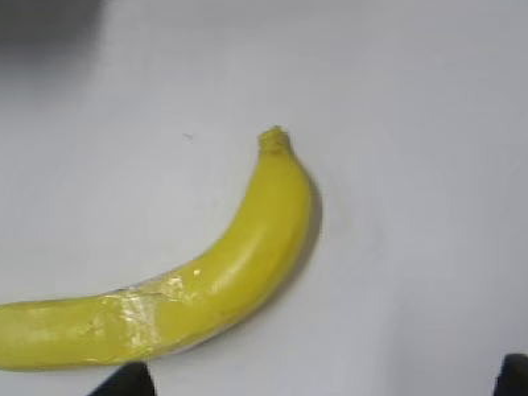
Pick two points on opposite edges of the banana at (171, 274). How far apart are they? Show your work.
Physical span ≈ 15.6 cm
Opposite edges: (15, 370), (315, 188)
Span in the image = √((315 − 15)² + (370 − 188)²) = 351 px
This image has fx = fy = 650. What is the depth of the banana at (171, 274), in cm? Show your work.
Distance = focal length × physical span / span in the image = 650 × 15.6 / 351 = 28.9 cm
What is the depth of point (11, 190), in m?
0.309
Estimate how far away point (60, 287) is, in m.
0.310
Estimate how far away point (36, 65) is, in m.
0.305
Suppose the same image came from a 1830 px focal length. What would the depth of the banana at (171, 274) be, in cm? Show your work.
Distance = focal length × physical span / span in the image = 1830 × 15.6 / 351 = 81.3 cm
